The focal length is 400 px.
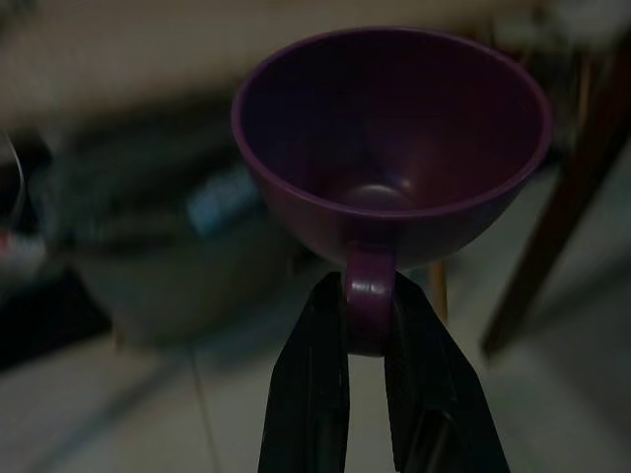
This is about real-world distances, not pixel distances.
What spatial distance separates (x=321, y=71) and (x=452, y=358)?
112mm

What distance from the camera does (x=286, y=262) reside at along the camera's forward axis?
0.878 m

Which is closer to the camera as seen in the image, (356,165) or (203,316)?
(356,165)

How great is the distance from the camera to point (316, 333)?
81 millimetres

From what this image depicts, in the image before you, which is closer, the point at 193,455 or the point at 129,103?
the point at 129,103

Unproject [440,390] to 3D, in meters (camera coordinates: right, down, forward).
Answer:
(0.021, 0.027, 0.066)

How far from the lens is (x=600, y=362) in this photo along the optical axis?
2.860 ft

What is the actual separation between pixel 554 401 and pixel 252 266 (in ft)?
2.280

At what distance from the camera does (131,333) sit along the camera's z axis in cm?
81.7

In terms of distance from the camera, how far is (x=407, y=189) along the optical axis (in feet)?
0.551

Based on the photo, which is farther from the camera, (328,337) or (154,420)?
(154,420)

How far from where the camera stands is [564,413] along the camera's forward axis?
82.7 cm

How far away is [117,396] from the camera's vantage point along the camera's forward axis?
89.0cm

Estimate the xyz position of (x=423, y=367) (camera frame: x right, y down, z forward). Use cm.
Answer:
(1.9, 2.4, 7.0)

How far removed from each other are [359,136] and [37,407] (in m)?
1.042

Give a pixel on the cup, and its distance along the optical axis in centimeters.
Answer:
(395,144), 16.8 centimeters

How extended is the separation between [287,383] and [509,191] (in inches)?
2.60

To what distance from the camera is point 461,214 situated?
91 mm
